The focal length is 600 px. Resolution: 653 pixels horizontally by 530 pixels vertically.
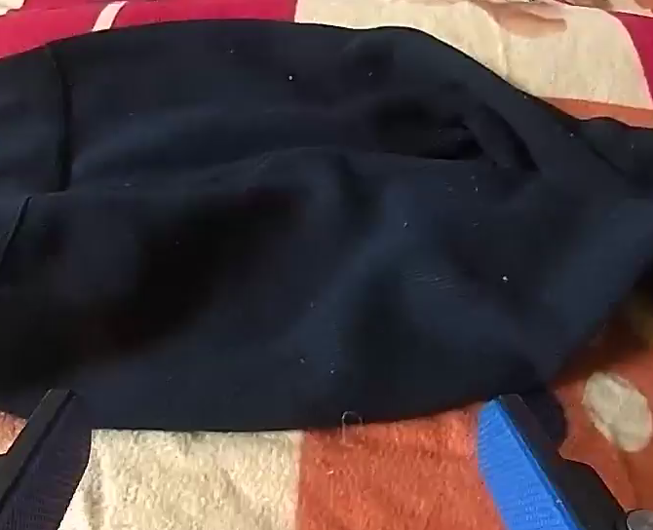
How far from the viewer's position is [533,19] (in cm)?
38.7

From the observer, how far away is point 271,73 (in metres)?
0.334

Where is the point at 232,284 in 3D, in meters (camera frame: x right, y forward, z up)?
(-0.038, 0.239, -0.008)

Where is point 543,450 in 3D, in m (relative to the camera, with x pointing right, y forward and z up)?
(0.038, 0.097, -0.032)

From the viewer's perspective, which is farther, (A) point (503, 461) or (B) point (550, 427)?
(B) point (550, 427)

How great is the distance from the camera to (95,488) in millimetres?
179

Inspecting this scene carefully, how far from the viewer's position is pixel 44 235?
0.709 ft

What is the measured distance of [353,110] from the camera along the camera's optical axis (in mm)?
311

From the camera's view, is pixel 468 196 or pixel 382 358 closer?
pixel 382 358

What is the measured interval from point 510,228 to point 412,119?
0.325ft

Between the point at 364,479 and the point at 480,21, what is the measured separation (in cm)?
31.7

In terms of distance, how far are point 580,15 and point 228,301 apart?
13.68 inches

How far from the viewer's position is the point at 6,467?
81 mm

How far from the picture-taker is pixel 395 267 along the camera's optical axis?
9.17 inches

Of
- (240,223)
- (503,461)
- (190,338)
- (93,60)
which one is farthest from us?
(93,60)

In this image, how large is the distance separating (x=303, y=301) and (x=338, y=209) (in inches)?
2.13

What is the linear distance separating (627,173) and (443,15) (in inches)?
6.49

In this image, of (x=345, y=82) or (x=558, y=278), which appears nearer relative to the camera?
(x=558, y=278)

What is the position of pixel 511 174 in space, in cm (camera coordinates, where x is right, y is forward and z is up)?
(9.0, 28.0, 4.3)

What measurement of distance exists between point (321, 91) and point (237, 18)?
9.1cm

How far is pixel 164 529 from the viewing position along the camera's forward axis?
0.171 m

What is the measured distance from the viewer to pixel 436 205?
26.1cm

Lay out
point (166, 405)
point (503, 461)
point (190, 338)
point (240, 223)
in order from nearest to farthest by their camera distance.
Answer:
point (503, 461), point (166, 405), point (190, 338), point (240, 223)
